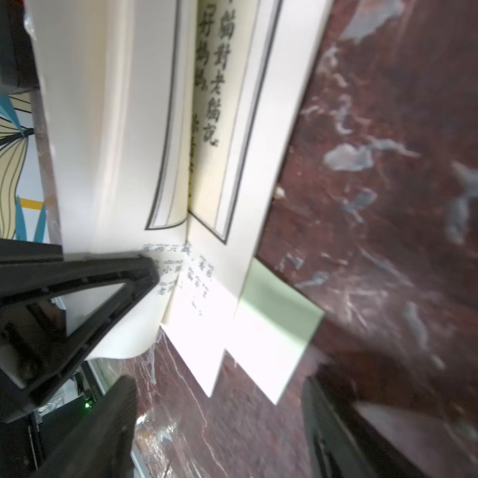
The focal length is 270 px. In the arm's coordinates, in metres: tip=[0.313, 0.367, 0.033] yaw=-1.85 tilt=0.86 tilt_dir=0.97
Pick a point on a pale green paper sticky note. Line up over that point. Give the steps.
Pale green paper sticky note: at (276, 320)
Where the gripper would land: (265, 356)
Gap right in the picture ~ 0.006 m
Gap up in the picture ~ 0.018 m
Picture right, in the arm's axes = (cos(yaw), sin(yaw)) = (cos(-1.85), sin(-1.85)) = (-0.276, -0.961)
Picture up, in the arm's axes = (-sin(yaw), cos(yaw)) = (0.961, -0.276)
Move = gap right * picture right + gap up * picture up = 0.006 * (-0.276, -0.961) + 0.018 * (0.961, -0.276) = (0.016, -0.011) m
New position = tip + move = (0.313, 0.367) + (0.016, -0.011) = (0.329, 0.356) m
Length of the move = sqrt(0.016**2 + (-0.011)**2) = 0.019 m
Lined up already (within 0.02 m)? 0.019 < 0.02, so yes
